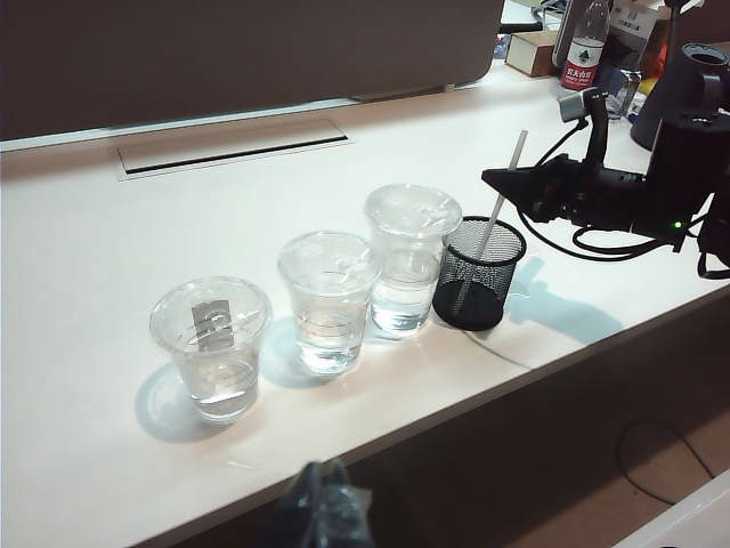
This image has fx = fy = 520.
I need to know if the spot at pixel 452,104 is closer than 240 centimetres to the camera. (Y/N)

Y

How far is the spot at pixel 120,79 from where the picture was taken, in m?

Somewhere near 0.826 metres.

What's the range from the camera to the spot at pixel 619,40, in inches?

Maybe 46.7 inches.

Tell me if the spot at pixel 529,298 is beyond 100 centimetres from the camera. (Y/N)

N

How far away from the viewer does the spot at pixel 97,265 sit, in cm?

The spot at pixel 97,265 sits about 62.8 centimetres away.

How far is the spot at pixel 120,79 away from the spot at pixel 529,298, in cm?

Straight line: 71.0 centimetres.

